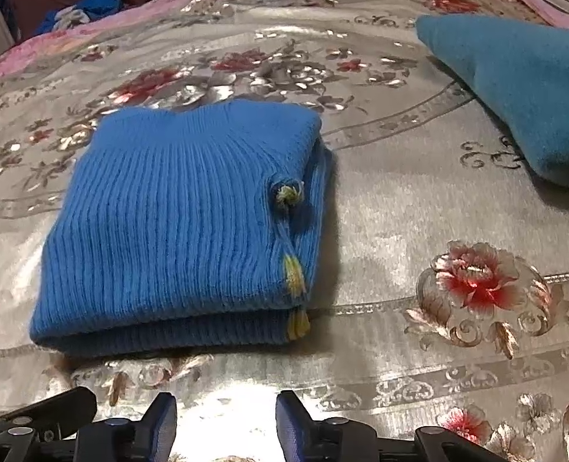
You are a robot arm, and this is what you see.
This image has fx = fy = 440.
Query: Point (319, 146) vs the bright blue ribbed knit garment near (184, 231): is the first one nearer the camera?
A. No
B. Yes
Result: A.
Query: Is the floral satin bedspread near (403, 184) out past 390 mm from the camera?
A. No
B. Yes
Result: A.
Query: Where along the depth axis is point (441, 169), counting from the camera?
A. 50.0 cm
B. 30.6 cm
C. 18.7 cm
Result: B.
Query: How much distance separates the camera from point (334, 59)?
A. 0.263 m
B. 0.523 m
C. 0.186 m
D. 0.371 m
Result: B.
